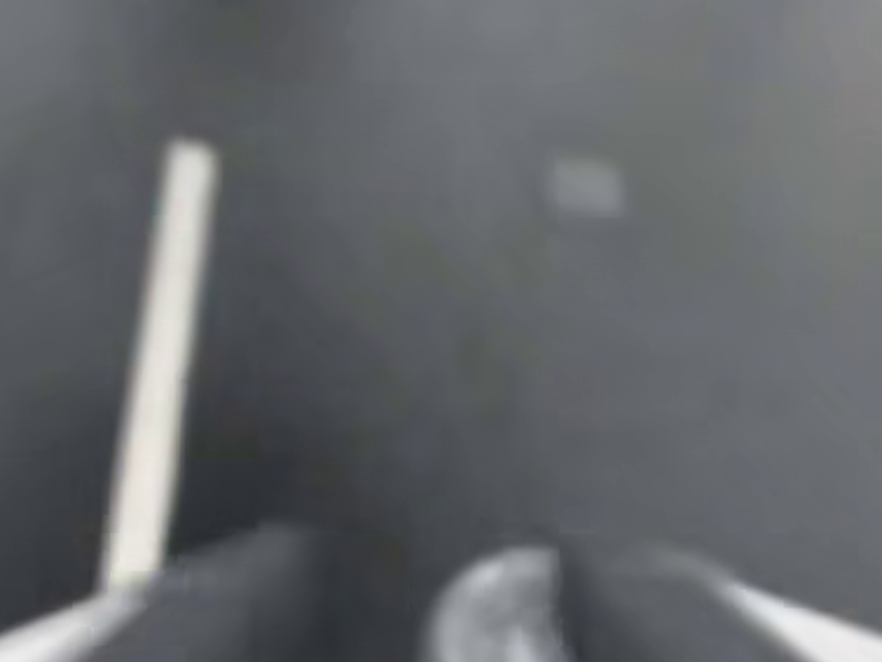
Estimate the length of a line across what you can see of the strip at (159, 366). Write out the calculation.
True size: about 1.2 cm
Edges: (133, 363), (191, 371)
Size in pixels = sqrt((191 - 133)^2 + (371 - 363)^2) = 59 px
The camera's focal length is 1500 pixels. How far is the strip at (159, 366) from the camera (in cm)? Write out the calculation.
Distance = focal length * true size / size in pixels = 1500 * 1.2 / 59 = 30.5 cm
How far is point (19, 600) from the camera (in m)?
0.28
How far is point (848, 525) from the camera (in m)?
0.33
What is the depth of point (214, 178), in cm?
35.3
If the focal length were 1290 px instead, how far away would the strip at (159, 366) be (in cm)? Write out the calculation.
Distance = focal length * true size / size in pixels = 1290 * 1.2 / 59 = 26.2 cm
